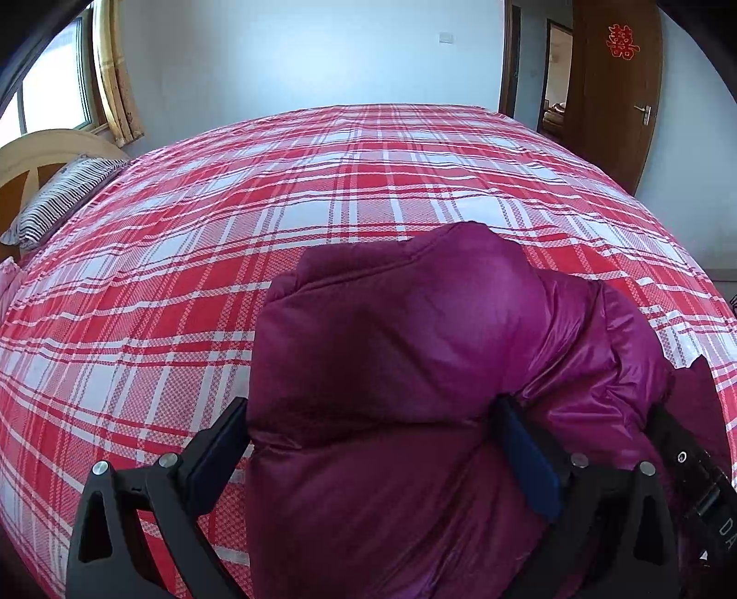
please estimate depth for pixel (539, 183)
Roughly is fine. Around 0.29m.
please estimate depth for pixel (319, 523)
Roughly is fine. Around 0.07m.
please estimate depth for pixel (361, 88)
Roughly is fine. Around 1.38m.
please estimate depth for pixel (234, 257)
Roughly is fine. Around 0.20m.
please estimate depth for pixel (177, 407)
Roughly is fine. Around 0.13m.
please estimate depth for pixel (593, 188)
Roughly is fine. Around 0.31m.
